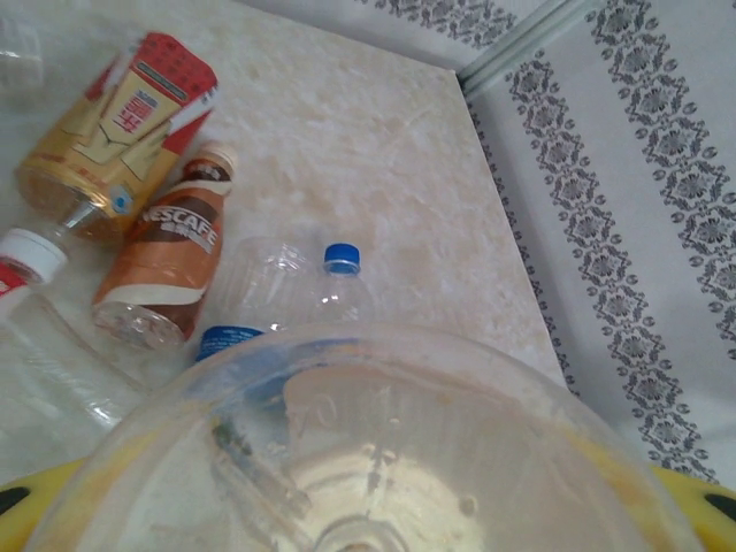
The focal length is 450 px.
From the camera, how far is the brown Nescafe bottle near [171, 259]? Tell me briefly.
I'd estimate 266 millimeters.
How far is the red-and-tan bottle near [115, 127] from where the picture was taken? Tell me briefly.
Looks like 264 millimeters.
What's farther from the viewpoint: pixel [146, 104] or pixel [704, 66]? Tell me briefly.
Pixel [704, 66] sits farther back.
